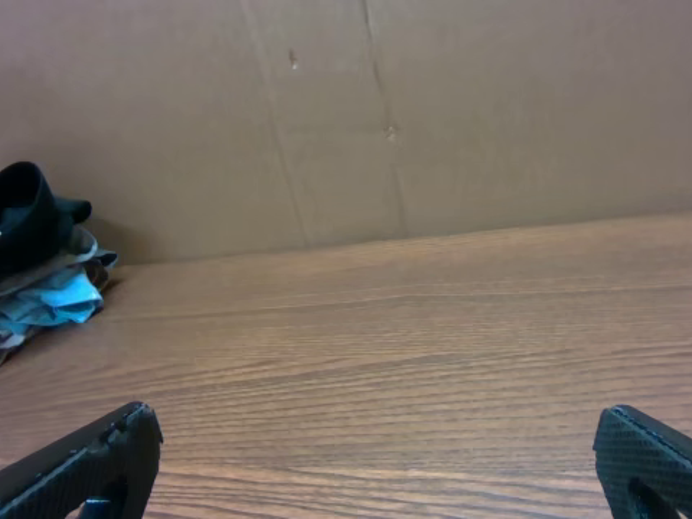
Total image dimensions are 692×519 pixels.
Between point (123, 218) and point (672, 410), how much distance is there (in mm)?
728

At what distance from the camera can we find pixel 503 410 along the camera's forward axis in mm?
333

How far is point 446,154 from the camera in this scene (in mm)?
595

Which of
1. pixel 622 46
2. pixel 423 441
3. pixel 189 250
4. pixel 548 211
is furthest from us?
pixel 189 250

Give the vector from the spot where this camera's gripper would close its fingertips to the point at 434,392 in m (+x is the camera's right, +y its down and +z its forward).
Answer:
(0.064, 0.070, 0.270)

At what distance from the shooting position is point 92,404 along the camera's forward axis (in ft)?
1.483

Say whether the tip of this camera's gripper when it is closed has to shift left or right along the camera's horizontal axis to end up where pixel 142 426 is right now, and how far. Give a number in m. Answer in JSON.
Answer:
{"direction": "left", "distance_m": 0.045}

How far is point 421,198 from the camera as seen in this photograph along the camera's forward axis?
0.628 m

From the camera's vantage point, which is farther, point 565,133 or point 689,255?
point 565,133

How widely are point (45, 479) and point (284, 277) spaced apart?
1.798ft

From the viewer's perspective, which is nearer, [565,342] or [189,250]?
[565,342]

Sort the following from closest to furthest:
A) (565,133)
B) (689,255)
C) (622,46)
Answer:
(689,255) → (622,46) → (565,133)

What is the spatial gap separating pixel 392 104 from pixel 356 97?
4.6 centimetres

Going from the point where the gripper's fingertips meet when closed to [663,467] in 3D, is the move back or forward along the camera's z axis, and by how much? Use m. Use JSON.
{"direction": "back", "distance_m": 0.025}

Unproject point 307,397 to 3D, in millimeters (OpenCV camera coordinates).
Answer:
(-31, 115, 395)

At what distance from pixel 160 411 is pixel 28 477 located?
1.276 feet

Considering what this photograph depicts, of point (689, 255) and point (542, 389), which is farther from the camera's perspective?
point (689, 255)

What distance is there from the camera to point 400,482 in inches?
11.81

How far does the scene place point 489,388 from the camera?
1.166 feet

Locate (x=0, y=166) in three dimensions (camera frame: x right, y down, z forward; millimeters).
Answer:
(-521, -141, 736)

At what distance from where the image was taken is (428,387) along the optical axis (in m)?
0.372

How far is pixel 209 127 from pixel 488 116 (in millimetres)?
364

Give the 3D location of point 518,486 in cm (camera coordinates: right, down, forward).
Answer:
(10.5, 13.8, 27.7)

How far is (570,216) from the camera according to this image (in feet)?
1.956

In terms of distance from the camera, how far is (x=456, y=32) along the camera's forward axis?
1.731 feet

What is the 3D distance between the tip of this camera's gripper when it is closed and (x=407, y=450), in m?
0.249

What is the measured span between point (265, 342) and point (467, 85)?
0.378m
